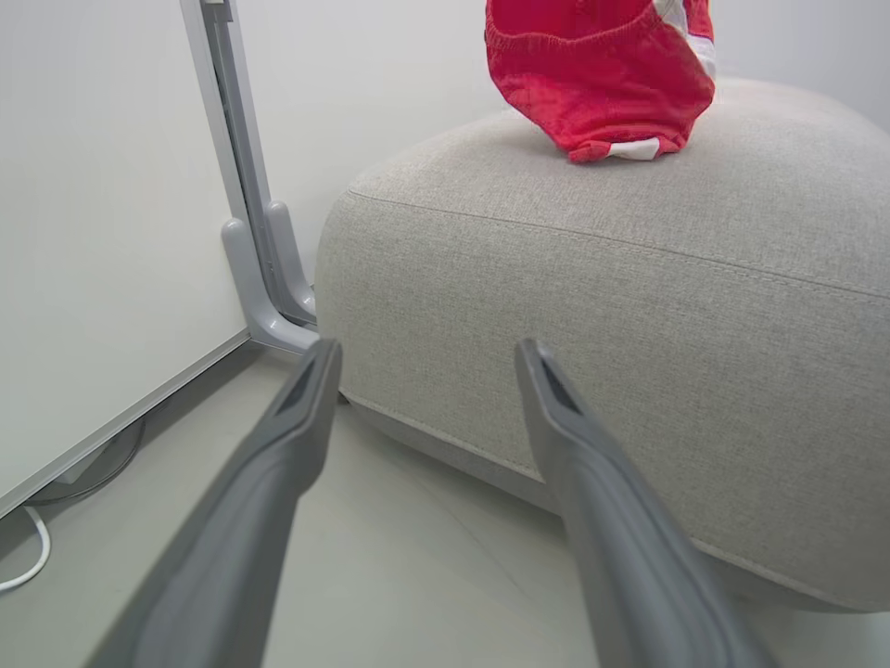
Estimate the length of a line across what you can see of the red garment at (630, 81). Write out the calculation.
Real size ~ 16.5 cm
Endpoints: (494, 81), (712, 81)
Size in pixels = 712 - 494 = 218 px
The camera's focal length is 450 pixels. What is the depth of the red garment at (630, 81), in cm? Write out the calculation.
Depth = focal length * real size / size in pixels = 450 * 16.5 / 218 = 34.1 cm
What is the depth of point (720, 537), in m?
0.33
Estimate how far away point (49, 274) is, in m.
0.43
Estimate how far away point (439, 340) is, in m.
0.39
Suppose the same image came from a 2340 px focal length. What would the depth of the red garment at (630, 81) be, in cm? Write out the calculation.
Depth = focal length * real size / size in pixels = 2340 * 16.5 / 218 = 177.1 cm
